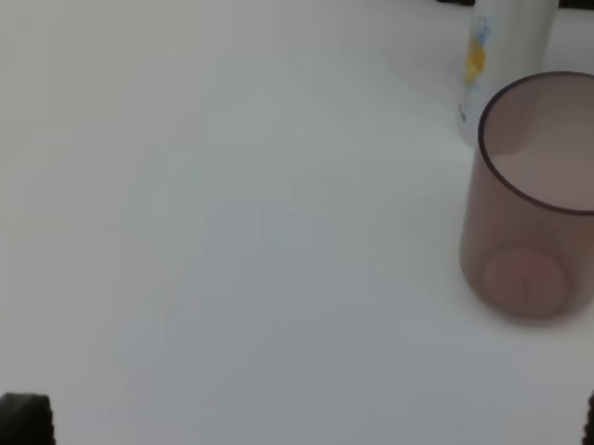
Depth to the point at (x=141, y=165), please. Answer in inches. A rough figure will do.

Approximately 18 inches.

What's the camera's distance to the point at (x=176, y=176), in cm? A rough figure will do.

I'd estimate 44 centimetres.

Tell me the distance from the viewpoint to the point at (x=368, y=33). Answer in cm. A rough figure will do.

Around 50 centimetres.

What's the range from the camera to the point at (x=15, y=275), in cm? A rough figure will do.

It's 41 centimetres away.

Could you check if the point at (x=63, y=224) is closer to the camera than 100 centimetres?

Yep.

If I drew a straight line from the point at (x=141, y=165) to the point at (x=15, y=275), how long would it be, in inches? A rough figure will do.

3 inches or so.

